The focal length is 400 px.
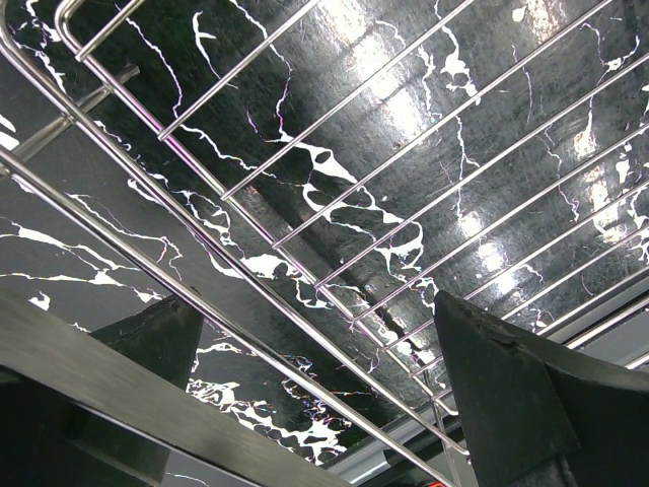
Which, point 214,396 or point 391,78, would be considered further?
point 214,396

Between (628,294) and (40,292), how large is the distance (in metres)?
0.350

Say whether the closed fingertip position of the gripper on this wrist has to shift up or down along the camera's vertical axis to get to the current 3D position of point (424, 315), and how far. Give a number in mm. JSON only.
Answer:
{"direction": "down", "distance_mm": 22}

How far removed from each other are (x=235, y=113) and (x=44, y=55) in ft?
0.216

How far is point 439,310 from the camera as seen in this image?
5.82 inches

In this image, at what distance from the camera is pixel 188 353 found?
0.132 meters

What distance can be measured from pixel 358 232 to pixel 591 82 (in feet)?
0.419

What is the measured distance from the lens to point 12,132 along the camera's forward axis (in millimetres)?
144

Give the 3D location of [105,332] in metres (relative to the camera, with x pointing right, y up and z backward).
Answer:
(-0.056, -0.021, -0.099)

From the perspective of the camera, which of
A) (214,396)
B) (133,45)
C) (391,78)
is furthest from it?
(214,396)

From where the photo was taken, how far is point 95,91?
0.468ft

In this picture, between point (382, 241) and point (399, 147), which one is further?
point (382, 241)

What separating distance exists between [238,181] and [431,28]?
9.9 centimetres

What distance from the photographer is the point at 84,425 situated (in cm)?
7.5

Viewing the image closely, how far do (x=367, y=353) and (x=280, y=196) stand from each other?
12.2cm

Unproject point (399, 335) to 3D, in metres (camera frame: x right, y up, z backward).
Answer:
(0.045, -0.054, -0.244)

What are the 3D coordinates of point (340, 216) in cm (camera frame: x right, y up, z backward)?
(0.7, 1.5, -19.1)

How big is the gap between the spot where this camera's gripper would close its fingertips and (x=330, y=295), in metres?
0.065

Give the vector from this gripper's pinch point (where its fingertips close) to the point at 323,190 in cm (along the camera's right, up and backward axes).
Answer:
(0.1, 4.5, -3.3)

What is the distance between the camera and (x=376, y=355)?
250 millimetres

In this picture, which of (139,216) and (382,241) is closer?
(139,216)

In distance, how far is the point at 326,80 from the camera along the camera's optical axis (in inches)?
6.16

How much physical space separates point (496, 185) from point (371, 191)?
66 millimetres

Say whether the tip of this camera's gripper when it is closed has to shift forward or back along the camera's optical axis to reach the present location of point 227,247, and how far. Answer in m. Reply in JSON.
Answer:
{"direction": "forward", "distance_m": 0.038}

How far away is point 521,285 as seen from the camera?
0.243 metres

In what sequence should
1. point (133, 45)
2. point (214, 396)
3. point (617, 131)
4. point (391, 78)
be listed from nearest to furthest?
1. point (133, 45)
2. point (391, 78)
3. point (617, 131)
4. point (214, 396)

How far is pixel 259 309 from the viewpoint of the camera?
0.693ft
